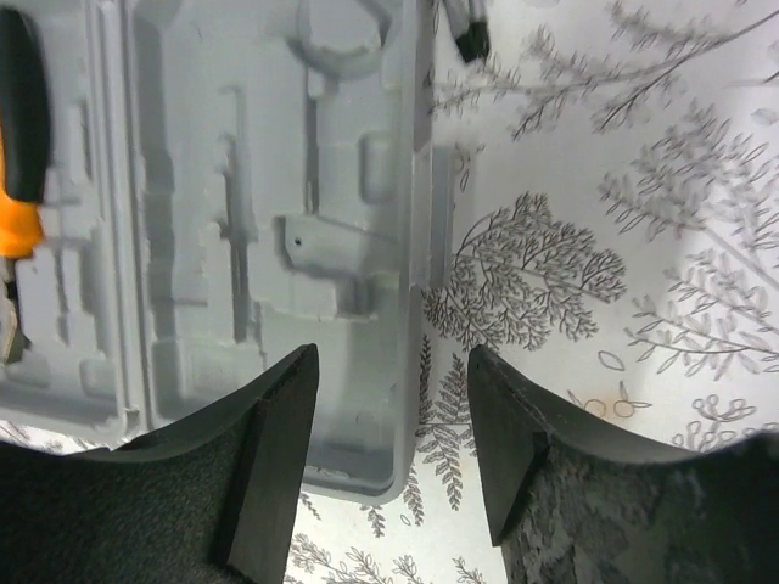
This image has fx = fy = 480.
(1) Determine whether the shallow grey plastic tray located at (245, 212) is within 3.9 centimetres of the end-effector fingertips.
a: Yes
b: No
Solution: b: No
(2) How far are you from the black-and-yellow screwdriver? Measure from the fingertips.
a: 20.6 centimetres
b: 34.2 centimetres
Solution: a: 20.6 centimetres
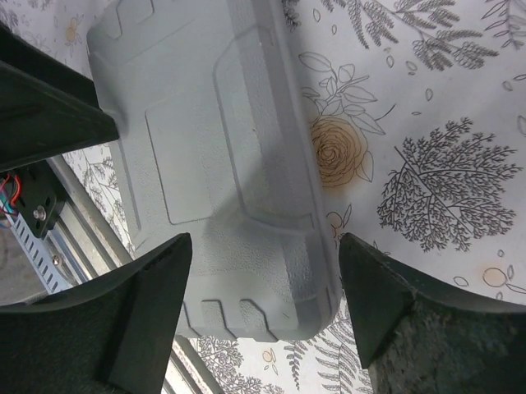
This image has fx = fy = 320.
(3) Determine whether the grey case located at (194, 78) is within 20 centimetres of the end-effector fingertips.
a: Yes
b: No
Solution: a: Yes
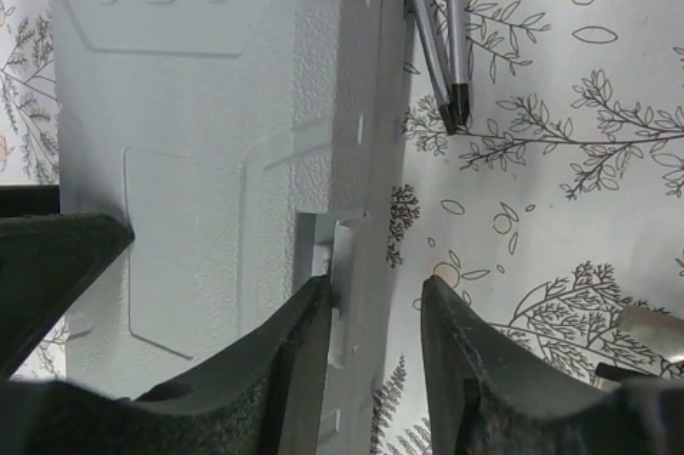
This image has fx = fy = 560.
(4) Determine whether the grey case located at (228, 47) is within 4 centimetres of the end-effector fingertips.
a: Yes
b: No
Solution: b: No
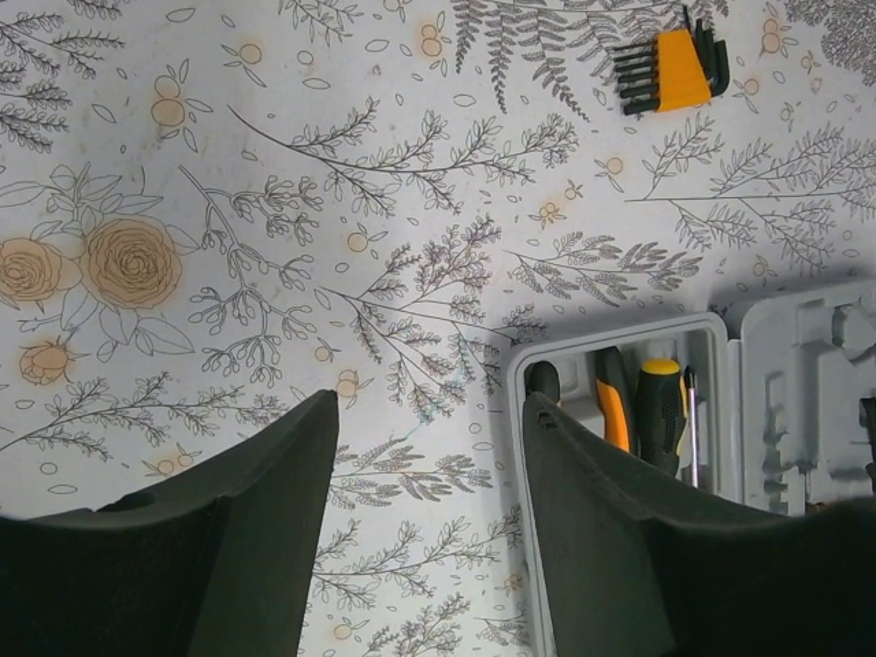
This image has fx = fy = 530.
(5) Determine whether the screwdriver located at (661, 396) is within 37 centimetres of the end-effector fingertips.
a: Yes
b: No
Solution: a: Yes
